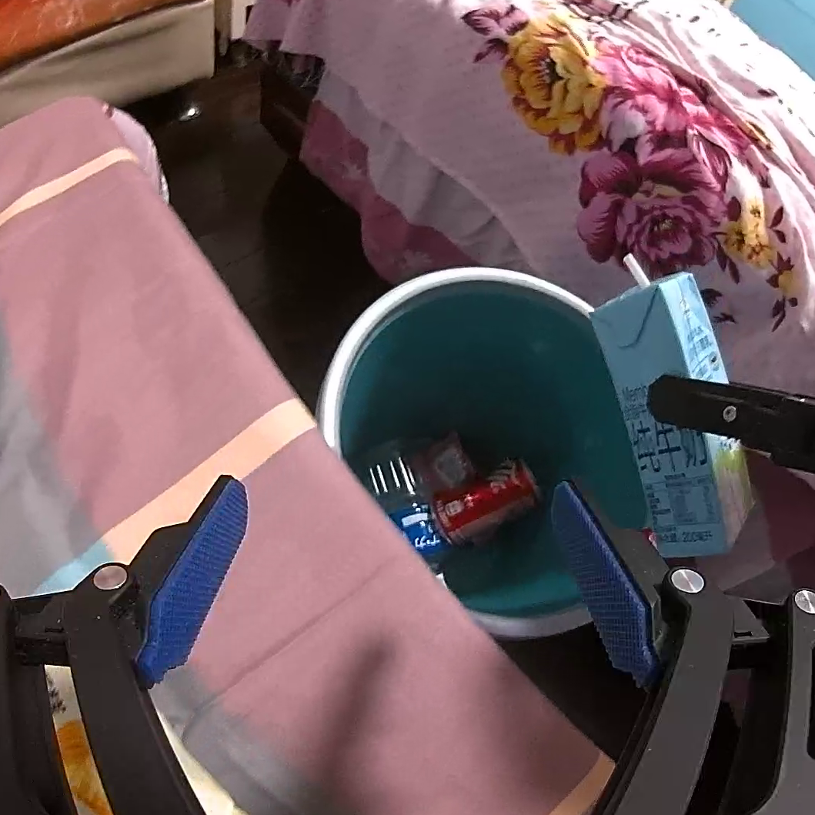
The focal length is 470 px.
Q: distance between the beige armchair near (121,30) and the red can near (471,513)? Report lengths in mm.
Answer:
Roughly 1018 millimeters
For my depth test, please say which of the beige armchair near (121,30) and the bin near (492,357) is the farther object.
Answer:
The beige armchair
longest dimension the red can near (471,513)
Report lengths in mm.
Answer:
Roughly 94 millimeters
